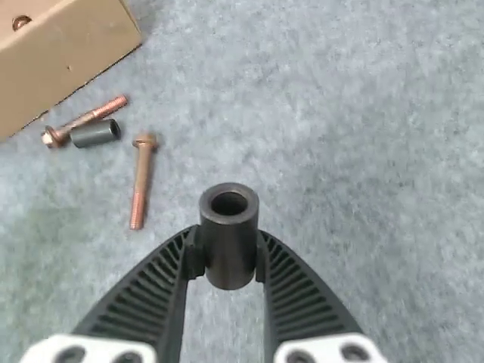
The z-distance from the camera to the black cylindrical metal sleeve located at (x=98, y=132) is 11 inches.
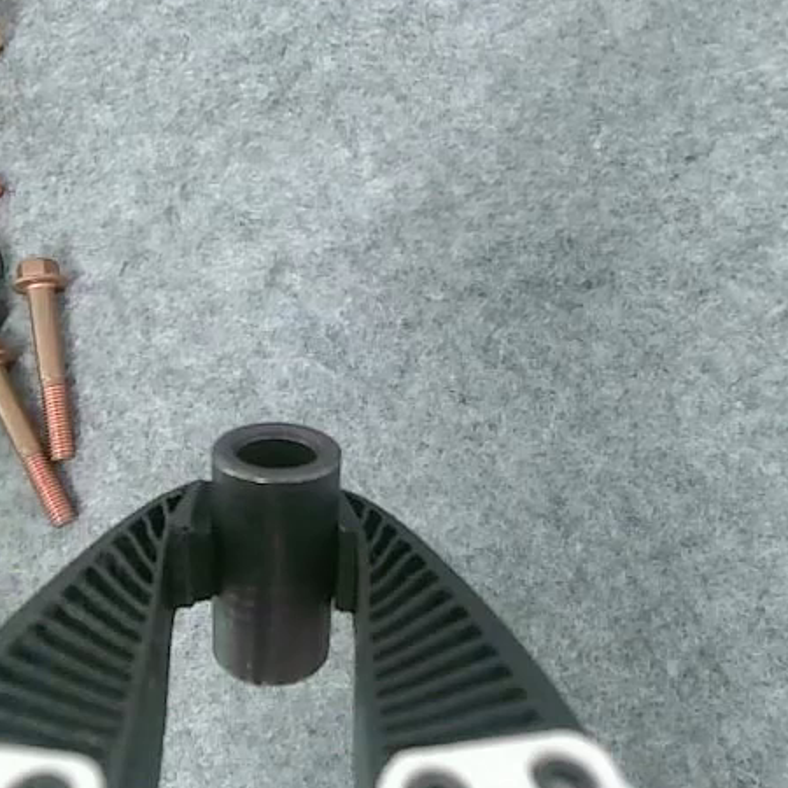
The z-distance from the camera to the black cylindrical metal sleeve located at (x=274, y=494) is 5 inches.
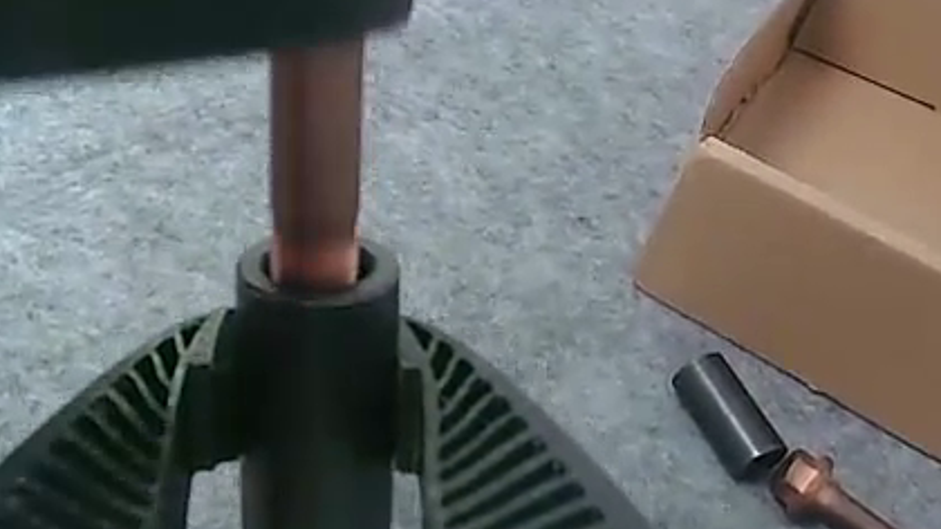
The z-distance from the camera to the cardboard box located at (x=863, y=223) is 11 inches.
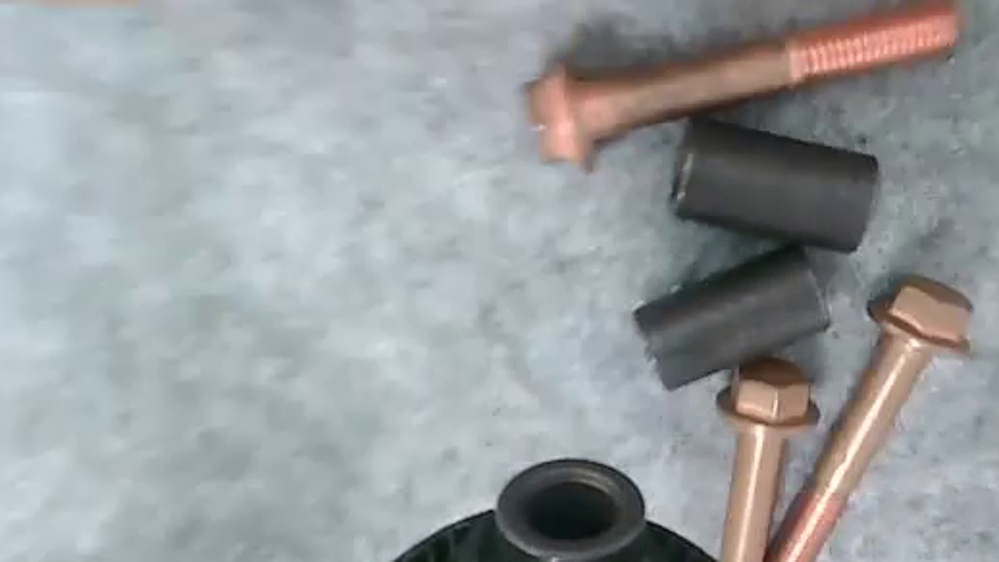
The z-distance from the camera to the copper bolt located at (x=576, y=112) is 6 inches.
